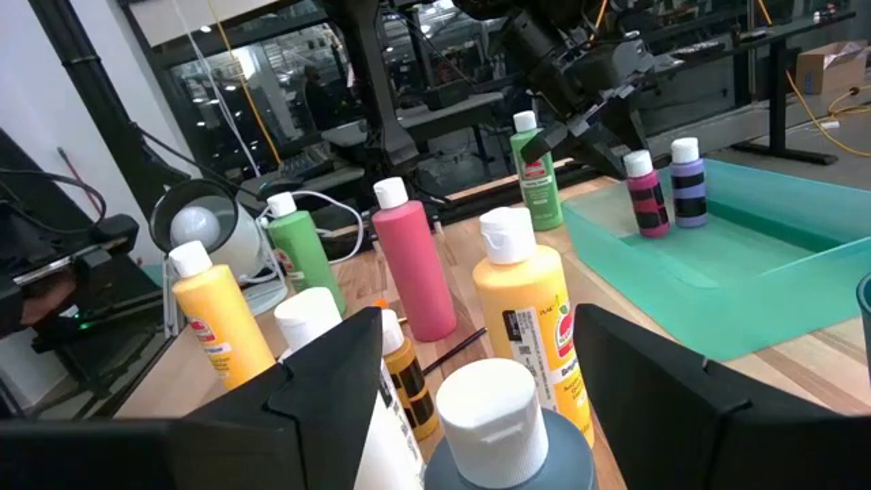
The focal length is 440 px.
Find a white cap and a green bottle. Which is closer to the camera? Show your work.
White cap: pixel (487, 406), depth ≈ 12.2 cm
Green bottle: pixel (536, 176), depth ≈ 59.3 cm
Comparison: 12.2 < 59.3
Closer: white cap
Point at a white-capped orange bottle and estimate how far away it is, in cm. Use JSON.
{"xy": [207, 291], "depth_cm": 37.2}
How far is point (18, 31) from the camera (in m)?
2.89
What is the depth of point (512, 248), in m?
0.23
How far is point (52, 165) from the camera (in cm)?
311.4
